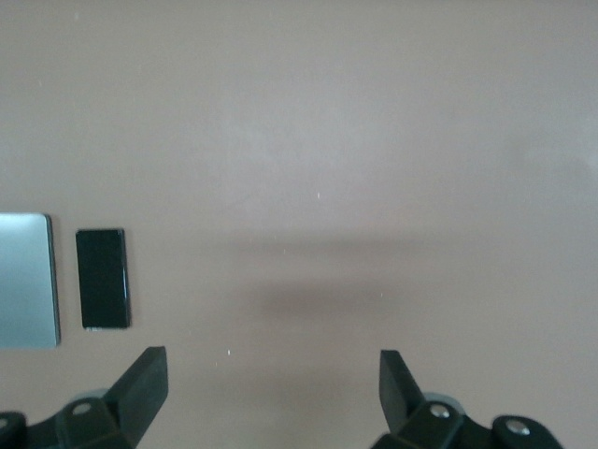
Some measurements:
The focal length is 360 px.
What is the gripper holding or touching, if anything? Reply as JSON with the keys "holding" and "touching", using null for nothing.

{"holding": null, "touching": null}

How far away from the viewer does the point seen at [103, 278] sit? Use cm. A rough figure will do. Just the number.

55

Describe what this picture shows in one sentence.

Two flat rectangular objects, one silvery and one glossy black, lie at the left of a plain beige surface, with black gripper fingers at the bottom edge.

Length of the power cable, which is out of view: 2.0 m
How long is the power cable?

The power cable is 2.0 m long.

